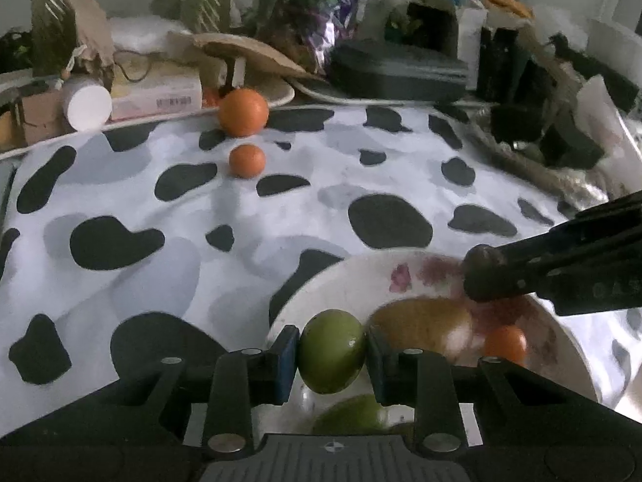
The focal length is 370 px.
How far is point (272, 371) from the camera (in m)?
0.104
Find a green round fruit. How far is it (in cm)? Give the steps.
Position in the image: (331, 339)
Opposite edges: (330, 309), (330, 393)
Size in pixels = 393 - 309 = 84 px
Real size ≈ 3.4 cm
Distance = focal length × real size / size in pixels = 370 × 3.4 / 84 = 15.0 cm
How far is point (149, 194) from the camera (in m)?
0.266
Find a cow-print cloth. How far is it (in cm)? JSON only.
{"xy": [133, 253], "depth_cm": 22.1}
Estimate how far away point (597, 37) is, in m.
0.519
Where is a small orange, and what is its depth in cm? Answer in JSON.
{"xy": [242, 109], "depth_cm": 33.2}
